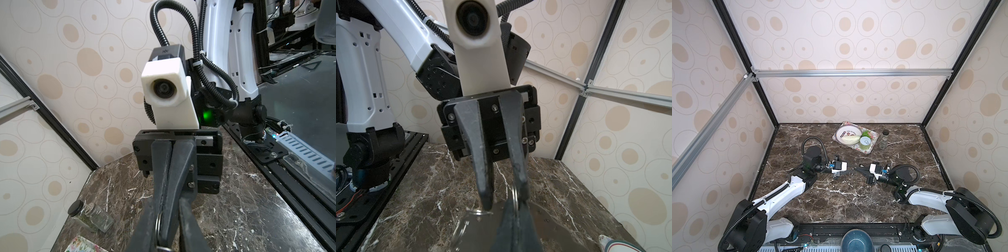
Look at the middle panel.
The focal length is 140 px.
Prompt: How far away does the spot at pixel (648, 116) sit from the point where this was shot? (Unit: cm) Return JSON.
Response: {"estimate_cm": 46.7}

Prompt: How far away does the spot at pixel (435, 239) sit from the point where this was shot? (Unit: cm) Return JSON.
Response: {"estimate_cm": 30.2}

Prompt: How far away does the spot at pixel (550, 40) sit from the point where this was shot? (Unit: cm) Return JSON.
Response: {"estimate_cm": 64.7}

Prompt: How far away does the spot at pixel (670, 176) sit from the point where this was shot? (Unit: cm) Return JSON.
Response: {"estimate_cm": 39.2}

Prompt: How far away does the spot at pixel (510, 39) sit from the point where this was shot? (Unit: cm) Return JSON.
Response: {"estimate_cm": 18.1}

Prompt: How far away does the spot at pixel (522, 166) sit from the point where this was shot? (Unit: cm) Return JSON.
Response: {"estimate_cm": 8.1}

